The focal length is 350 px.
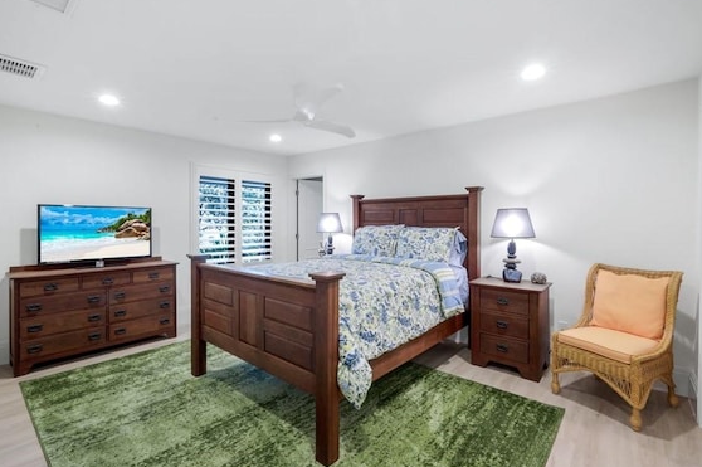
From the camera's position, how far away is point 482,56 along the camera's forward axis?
2.42 m

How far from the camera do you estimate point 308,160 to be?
5.84 meters

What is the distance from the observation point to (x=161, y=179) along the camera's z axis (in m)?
4.68

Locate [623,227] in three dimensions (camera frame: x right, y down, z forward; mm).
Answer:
(2396, -57, 3074)

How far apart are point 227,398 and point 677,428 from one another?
3.19 metres

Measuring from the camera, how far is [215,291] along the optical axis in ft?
10.2

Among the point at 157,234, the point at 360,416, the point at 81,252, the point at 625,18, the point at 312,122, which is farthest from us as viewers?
the point at 157,234

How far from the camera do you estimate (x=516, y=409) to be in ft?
8.51

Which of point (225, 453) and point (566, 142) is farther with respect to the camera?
point (566, 142)

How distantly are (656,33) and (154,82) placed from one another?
3587 millimetres

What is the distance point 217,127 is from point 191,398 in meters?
3.03

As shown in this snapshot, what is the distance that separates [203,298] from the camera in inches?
129

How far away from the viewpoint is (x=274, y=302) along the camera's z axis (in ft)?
8.19

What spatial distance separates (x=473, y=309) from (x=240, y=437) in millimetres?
2275

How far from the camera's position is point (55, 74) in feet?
9.16

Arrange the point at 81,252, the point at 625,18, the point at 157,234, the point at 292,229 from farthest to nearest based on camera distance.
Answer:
the point at 292,229, the point at 157,234, the point at 81,252, the point at 625,18

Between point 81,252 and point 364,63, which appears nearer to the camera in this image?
point 364,63

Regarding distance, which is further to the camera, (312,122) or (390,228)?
(390,228)

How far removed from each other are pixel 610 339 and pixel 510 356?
0.84 metres

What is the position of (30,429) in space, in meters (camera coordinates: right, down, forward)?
(-2.13, 1.31, 2.41)

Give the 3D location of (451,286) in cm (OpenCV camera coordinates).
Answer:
(96, 51, 339)

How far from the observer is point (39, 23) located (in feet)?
6.82

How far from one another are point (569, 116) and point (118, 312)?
196 inches
